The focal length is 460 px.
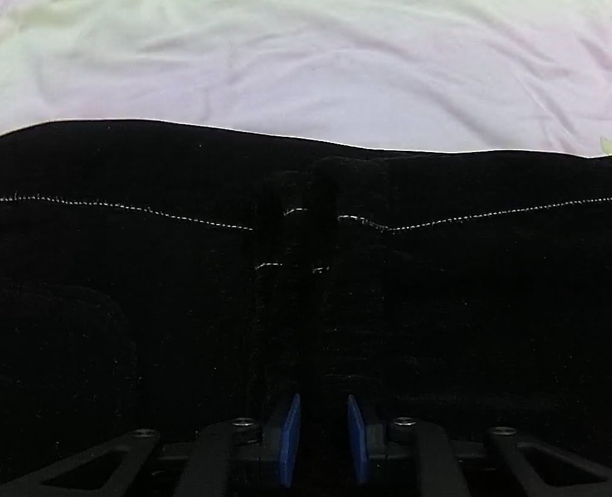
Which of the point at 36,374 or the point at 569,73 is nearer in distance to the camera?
the point at 36,374

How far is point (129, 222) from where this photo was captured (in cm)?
18.5

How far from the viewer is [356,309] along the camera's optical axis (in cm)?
17.4

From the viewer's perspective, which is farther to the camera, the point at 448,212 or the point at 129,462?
the point at 448,212

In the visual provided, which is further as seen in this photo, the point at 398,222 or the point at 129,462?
the point at 398,222

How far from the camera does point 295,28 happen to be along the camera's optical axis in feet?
1.119

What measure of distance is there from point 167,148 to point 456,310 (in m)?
0.147

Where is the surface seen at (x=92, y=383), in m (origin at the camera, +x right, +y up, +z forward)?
(-0.081, -0.049, 0.152)

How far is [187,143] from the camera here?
204mm

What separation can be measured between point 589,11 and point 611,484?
56.9cm

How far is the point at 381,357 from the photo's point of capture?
0.169 metres

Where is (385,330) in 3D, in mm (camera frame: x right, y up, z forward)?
(31, -32, 174)

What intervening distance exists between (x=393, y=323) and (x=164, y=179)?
116 millimetres

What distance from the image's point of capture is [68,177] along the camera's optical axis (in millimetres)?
191

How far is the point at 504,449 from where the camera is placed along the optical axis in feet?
0.266

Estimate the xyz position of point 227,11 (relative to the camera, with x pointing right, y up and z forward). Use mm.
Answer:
(-67, 200, 343)

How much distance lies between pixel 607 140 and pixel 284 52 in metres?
0.268

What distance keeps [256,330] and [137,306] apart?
0.048m

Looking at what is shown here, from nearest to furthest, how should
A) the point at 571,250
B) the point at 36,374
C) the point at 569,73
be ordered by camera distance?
the point at 36,374 → the point at 571,250 → the point at 569,73

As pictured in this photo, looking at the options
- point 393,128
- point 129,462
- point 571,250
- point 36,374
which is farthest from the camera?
point 393,128

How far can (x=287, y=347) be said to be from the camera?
0.167 m

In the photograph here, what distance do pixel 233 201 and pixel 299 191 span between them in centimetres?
2.9

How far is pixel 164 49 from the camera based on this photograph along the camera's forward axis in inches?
12.45
